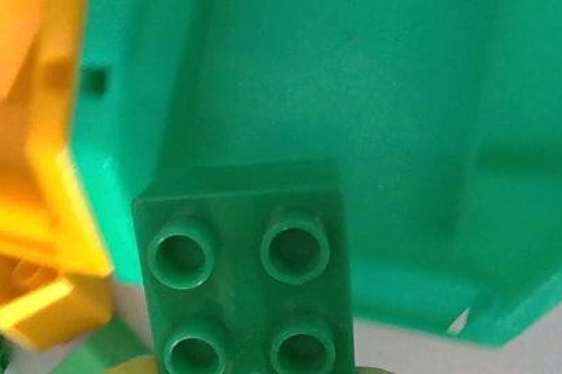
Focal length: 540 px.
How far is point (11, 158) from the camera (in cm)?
20.1
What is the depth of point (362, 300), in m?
0.157
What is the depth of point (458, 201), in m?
0.185
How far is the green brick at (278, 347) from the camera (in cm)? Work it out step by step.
Actual size ≈ 2.9 cm
Opposite edges: (158, 357), (352, 342)
Size in the image = √((352 - 158)² + (357 - 342)²) = 195 px
Distance = focal length × actual size / size in the image = 540 × 2.9 / 195 = 8.0 cm
